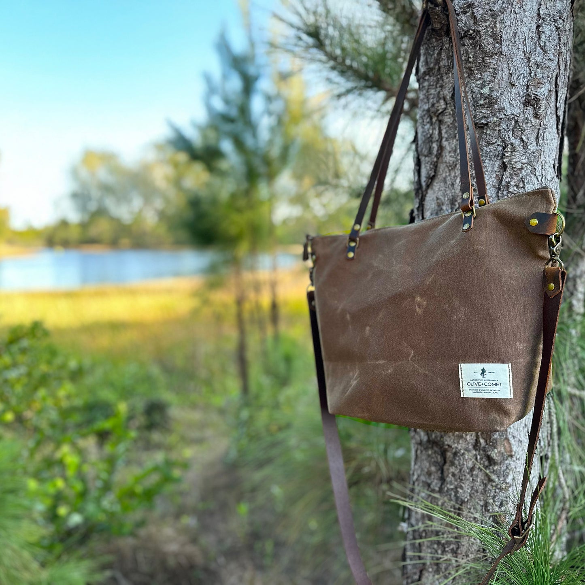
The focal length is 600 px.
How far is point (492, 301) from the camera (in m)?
0.730
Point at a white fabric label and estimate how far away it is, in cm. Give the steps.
Pixel: (486, 381)
Edge pixels: (459, 379), (511, 382)
Apparent size = √((511 − 459)² + (382 − 379)²) = 52 px
True size ≈ 6.3 cm
Distance = focal length × true size ÷ apparent size = 600 × 6.3 ÷ 52 = 72.7 cm
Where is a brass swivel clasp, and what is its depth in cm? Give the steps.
Pixel: (556, 244)
Edge pixels: (551, 265), (560, 213)
Apparent size = √((560 − 551)² + (265 − 213)²) = 53 px
True size ≈ 6.2 cm
Distance = focal length × true size ÷ apparent size = 600 × 6.2 ÷ 53 = 70.2 cm
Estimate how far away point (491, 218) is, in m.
0.742
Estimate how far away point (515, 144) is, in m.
0.853
